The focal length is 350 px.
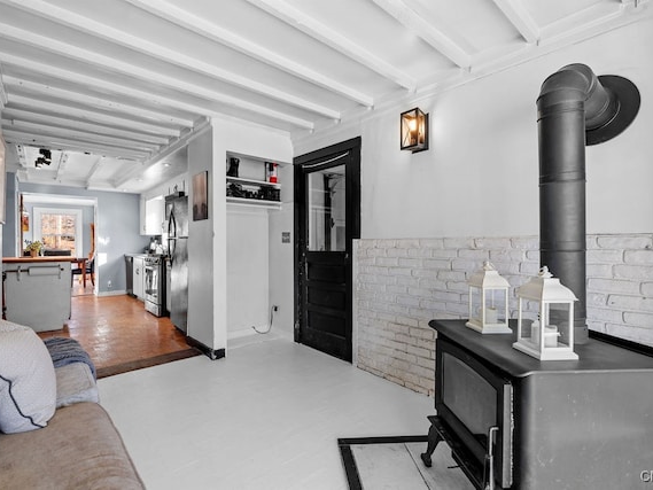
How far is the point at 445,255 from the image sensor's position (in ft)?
8.94

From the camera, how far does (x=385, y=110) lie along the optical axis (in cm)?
322

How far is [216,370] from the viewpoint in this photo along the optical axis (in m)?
3.30

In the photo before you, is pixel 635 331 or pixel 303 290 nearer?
pixel 635 331

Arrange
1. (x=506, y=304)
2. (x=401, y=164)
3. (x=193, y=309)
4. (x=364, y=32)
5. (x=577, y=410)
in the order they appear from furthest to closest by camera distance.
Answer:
(x=193, y=309) → (x=401, y=164) → (x=364, y=32) → (x=506, y=304) → (x=577, y=410)

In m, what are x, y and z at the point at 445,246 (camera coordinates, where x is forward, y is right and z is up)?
(2.73, 0.93, -0.01)

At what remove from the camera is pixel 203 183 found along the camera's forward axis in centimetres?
379

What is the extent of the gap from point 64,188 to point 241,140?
19.6ft

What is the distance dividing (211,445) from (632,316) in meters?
2.48

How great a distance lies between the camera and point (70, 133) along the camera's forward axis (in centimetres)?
402

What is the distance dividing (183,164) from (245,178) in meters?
1.42

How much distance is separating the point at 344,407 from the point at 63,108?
12.3 feet

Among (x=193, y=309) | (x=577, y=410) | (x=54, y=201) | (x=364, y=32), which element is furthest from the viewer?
(x=54, y=201)

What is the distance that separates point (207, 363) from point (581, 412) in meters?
3.15

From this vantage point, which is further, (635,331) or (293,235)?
(293,235)

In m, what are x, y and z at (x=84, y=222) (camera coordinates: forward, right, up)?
(10.37, -7.39, 0.70)

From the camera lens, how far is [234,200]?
13.4ft

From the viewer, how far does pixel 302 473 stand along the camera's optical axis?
1843 mm

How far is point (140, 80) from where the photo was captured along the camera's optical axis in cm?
278

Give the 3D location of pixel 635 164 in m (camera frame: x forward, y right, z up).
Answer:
(1.90, 1.65, 0.43)

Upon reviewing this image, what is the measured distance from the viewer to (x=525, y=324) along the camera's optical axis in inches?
68.4

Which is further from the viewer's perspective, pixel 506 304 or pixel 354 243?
pixel 354 243

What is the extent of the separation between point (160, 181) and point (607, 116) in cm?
676
